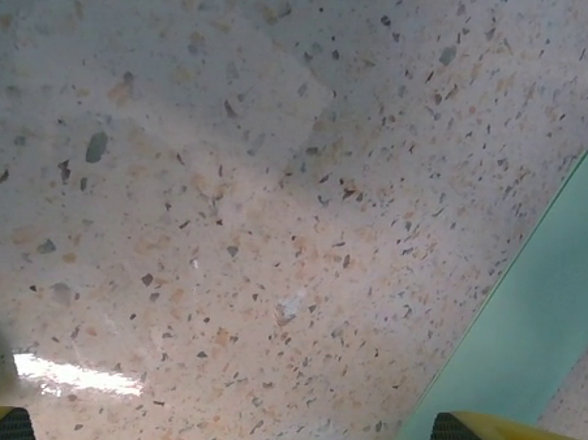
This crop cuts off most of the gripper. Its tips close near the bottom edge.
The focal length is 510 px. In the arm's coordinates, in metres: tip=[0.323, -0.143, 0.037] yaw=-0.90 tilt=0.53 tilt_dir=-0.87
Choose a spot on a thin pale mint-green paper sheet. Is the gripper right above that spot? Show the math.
Thin pale mint-green paper sheet: pixel (576, 266)
Where the gripper would land: (170, 352)
Error right in the image ≈ 0.168 m
Error up in the image ≈ -0.021 m, ignoring height (the point only appears above the landing spot because of the viewpoint)
Image right, in the arm's axes = (cos(yaw), sin(yaw)) = (cos(-0.90), sin(-0.90)) = (0.622, -0.783)
Image up, in the arm's axes = (-sin(yaw), cos(yaw)) = (0.783, 0.622)
Move = error right * image right + error up * image up = 0.168 * (0.622, -0.783) + (-0.021) * (0.783, 0.622) = (0.088, -0.145) m
New position = tip + move = (0.323, -0.143) + (0.088, -0.145) = (0.411, -0.288) m
Distance to move = sqrt(0.088^2 + (-0.145)^2) = 0.170 m
Lined up (within 0.02 m)? 0.170 >= 0.02, so no
